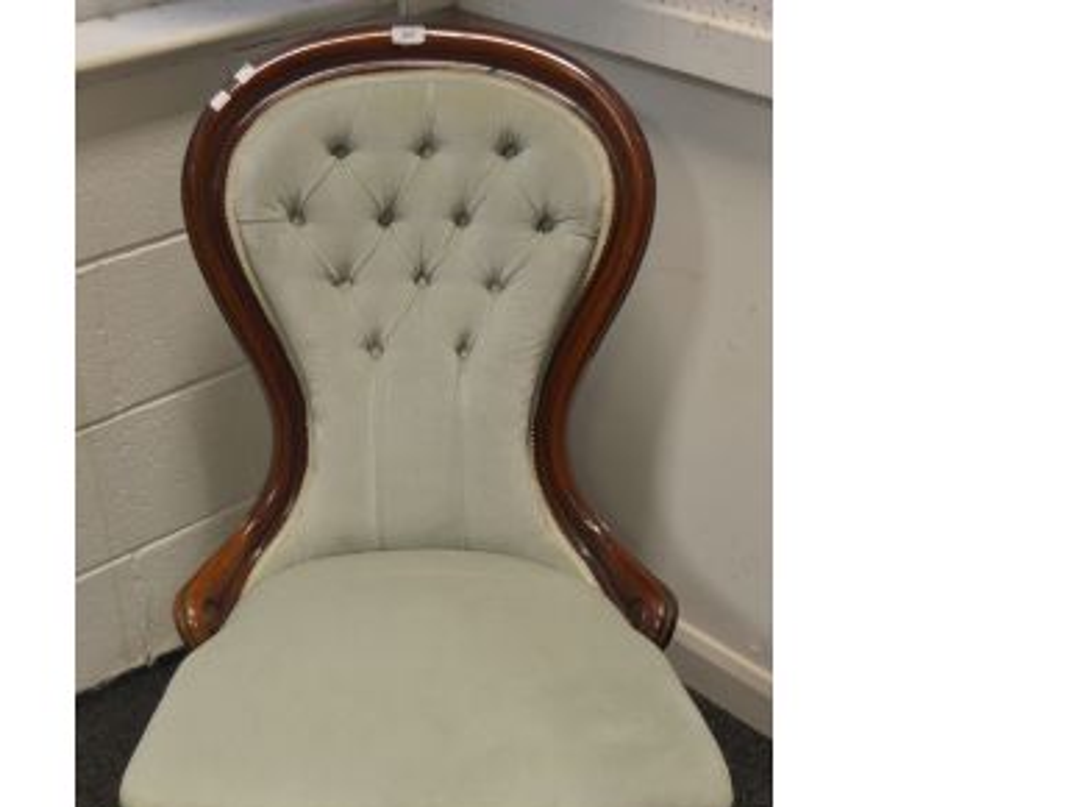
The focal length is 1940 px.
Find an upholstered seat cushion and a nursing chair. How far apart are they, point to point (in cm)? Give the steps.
Upholstered seat cushion: at (429, 724), depth ≈ 180.2 cm
Nursing chair: at (424, 513), depth ≈ 204.9 cm
Gap across the image ≈ 19.8 cm
Depth gap = 204.9 - 180.2 = 24.7 cm
Distance = √(gap across the image² + depth gap²) = √(19.8² + 24.7²) = 31.7 cm
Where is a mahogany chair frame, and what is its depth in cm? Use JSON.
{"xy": [287, 471], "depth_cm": 204.2}
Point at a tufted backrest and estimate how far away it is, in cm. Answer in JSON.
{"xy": [421, 296], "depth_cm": 199.5}
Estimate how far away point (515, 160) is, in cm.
193.3
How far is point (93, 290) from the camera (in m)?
2.15
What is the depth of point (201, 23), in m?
2.10
